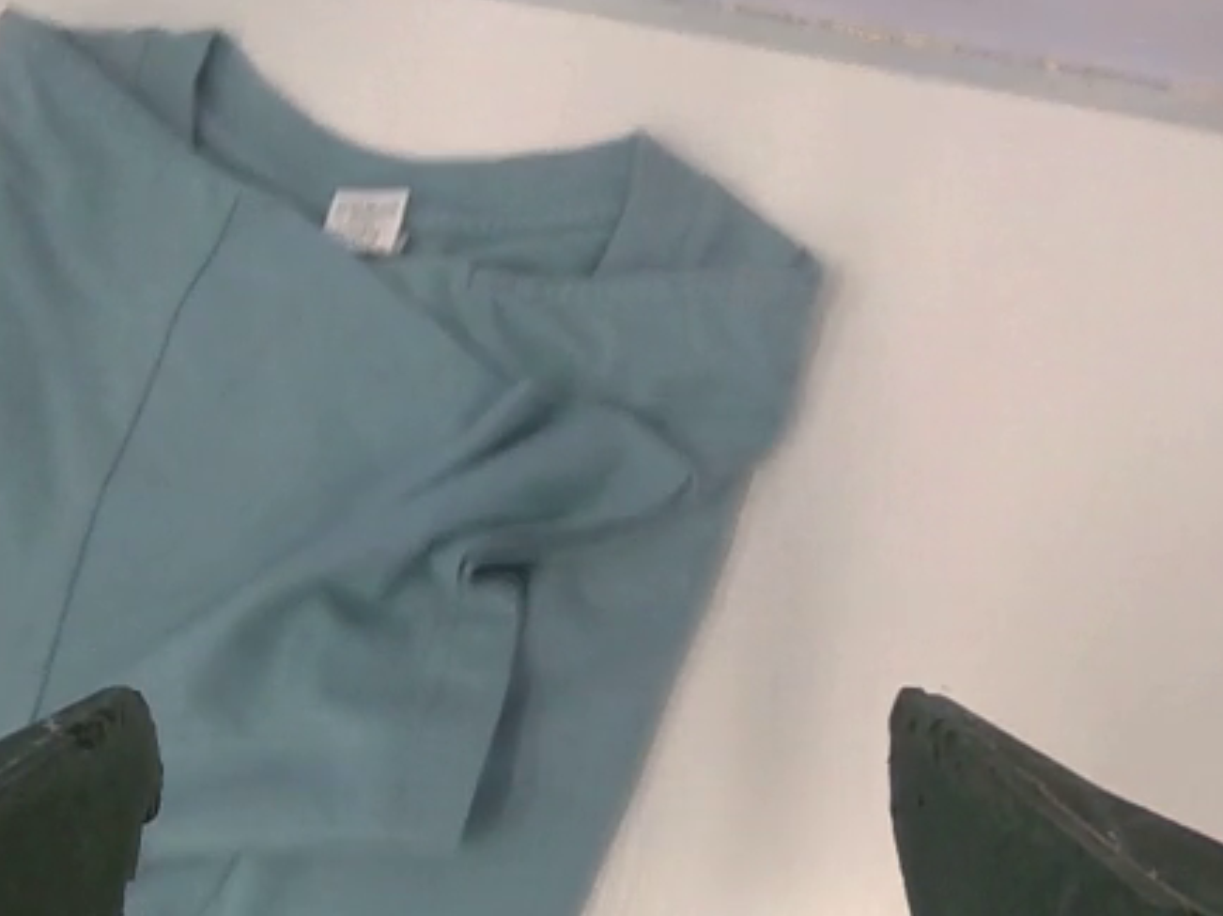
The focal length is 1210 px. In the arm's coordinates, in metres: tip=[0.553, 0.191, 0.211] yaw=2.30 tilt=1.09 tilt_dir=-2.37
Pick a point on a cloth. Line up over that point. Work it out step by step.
Cloth: pixel (300, 483)
Going straight down, the gripper lands at: (613, 783)
Offset right in the picture ≈ -0.092 m
Offset up in the picture ≈ 0.090 m
Picture right, in the arm's axes = (cos(yaw), sin(yaw)) = (cos(2.30), sin(2.30)) = (-0.666, 0.746)
Picture up, in the arm's axes = (-sin(yaw), cos(yaw)) = (-0.746, -0.666)
Move = offset right · picture right + offset up · picture up = -0.092 · (-0.666, 0.746) + 0.090 · (-0.746, -0.666) = (-0.006, -0.129) m
New position = tip + move = (0.553, 0.191) + (-0.006, -0.129) = (0.547, 0.062) m
Distance to move = √((-0.006)² + (-0.129)²) = 0.129 m
Lined up already (within 0.02 m)? 0.129 ≥ 0.02, so no
